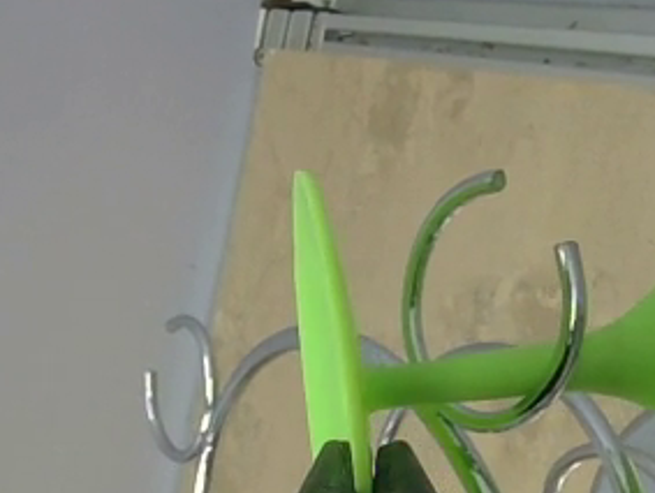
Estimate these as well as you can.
What's the distance between the spot at (422,163) and the spot at (49,487)? Answer in metres. Reply in plain English.
Answer:
It's about 0.382m.
What's the distance between the spot at (352,72) and the spot at (116,283)? Answer in metres. Reply in plain English.
Answer:
It's about 0.237m.
What's the distance between the spot at (508,373) and the spot at (89,232)? Answer in metres. Reply in plain English.
Answer:
It's about 0.557m.
